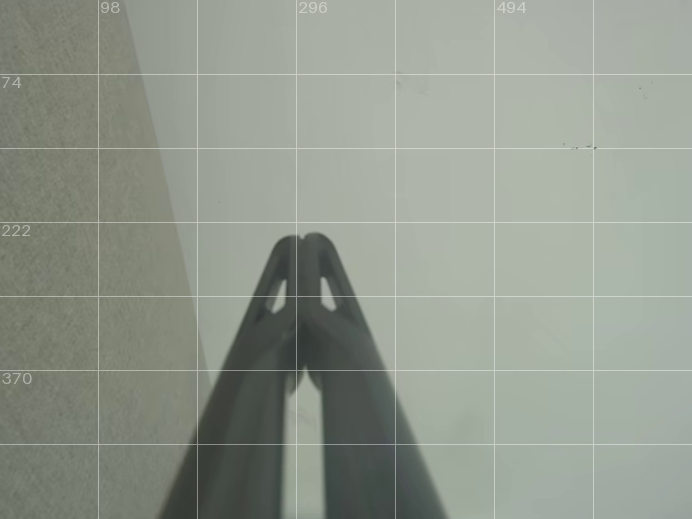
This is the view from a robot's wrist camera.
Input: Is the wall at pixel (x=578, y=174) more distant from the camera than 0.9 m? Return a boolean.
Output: False
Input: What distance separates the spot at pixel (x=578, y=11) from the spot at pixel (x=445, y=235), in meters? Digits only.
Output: 0.336
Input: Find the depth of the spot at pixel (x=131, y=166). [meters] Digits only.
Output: 0.311
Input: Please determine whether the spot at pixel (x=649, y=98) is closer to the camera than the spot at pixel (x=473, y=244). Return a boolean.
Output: True
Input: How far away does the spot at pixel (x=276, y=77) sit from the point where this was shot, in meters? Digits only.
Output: 0.553
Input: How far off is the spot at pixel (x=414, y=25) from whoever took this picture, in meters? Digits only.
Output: 0.522
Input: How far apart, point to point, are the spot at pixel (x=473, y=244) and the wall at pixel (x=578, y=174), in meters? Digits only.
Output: 0.174
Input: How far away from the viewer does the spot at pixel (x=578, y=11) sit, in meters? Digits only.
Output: 0.517
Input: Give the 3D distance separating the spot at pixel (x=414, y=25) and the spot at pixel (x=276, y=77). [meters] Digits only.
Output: 0.172
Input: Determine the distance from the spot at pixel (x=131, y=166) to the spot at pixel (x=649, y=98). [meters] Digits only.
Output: 0.608
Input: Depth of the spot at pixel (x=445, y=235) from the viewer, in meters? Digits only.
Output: 0.715
